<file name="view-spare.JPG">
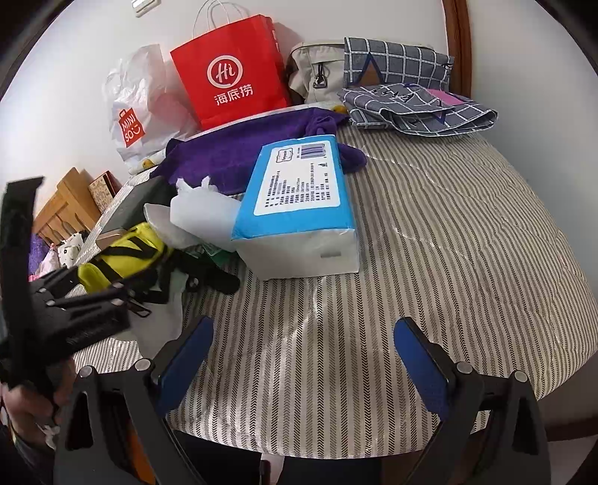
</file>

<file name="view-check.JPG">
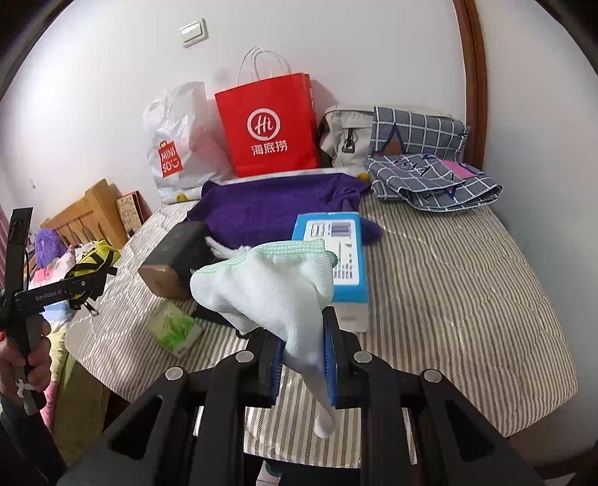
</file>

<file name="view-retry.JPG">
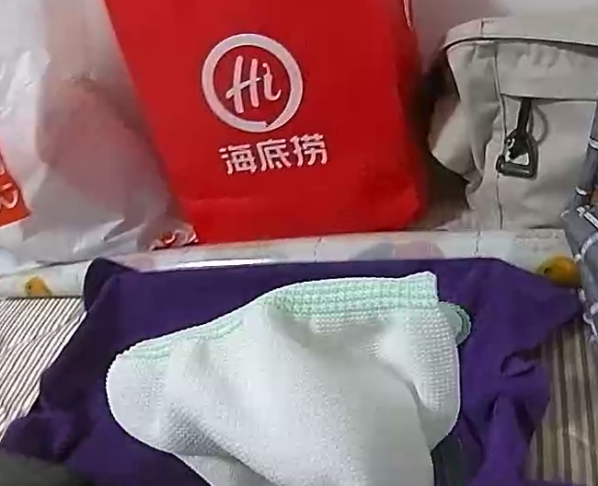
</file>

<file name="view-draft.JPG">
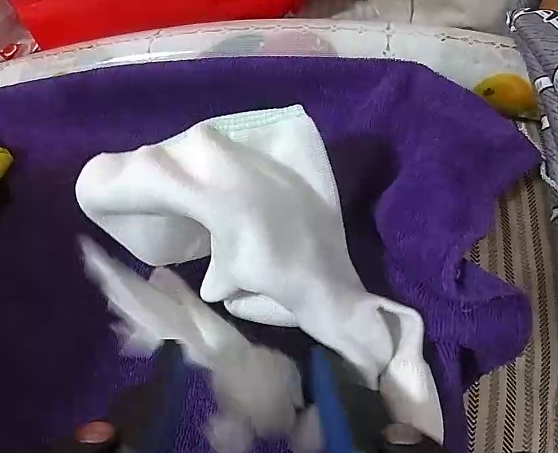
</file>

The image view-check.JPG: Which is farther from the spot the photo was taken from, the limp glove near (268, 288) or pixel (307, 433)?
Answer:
Pixel (307, 433)
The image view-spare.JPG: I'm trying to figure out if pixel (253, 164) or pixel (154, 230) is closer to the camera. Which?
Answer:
Pixel (154, 230)
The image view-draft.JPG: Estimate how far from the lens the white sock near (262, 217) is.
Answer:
~11.5 cm
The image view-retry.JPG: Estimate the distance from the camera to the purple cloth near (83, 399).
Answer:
~41.1 cm
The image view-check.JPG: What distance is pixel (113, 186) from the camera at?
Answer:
~78.2 cm
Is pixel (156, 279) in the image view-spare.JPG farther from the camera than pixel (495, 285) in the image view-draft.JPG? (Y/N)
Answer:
Y
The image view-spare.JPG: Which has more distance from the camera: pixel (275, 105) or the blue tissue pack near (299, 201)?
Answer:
Pixel (275, 105)
